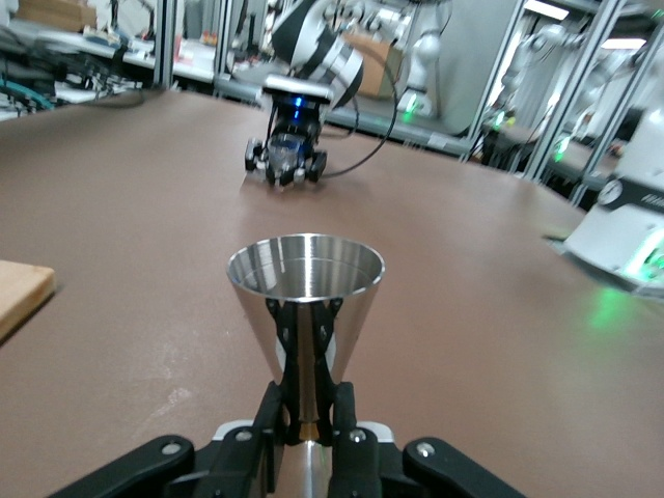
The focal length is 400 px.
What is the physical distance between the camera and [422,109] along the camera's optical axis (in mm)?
2504

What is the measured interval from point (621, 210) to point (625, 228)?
31 millimetres

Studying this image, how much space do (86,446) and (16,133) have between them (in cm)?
57.4

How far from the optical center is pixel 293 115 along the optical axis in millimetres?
598

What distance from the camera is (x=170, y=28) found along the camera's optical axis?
1.094 metres

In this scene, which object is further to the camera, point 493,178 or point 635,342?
point 493,178

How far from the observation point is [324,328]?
0.113m

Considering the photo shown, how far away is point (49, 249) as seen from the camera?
354 millimetres

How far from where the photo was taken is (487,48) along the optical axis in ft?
6.630

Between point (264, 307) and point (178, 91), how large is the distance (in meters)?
1.300

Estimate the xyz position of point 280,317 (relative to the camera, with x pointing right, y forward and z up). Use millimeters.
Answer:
(-15, 111, -18)

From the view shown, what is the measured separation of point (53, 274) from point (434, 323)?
0.332 meters

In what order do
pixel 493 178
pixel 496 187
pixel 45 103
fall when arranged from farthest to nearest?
pixel 493 178, pixel 496 187, pixel 45 103

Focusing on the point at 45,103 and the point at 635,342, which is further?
the point at 45,103

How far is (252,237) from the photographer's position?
47.3cm

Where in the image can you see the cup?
(305,296)

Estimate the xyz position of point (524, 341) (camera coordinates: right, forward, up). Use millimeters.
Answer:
(195, 412, -91)

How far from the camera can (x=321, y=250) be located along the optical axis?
0.151 m
